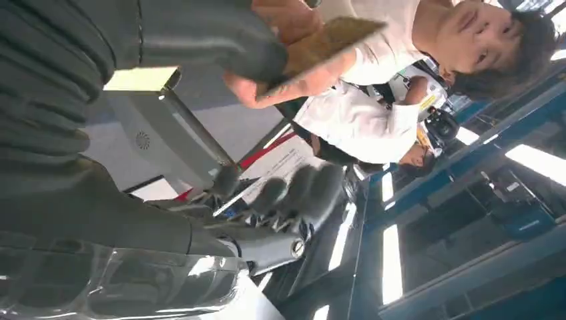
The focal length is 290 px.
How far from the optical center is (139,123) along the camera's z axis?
1.384 m

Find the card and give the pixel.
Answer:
(321, 43)

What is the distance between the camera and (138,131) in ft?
4.595
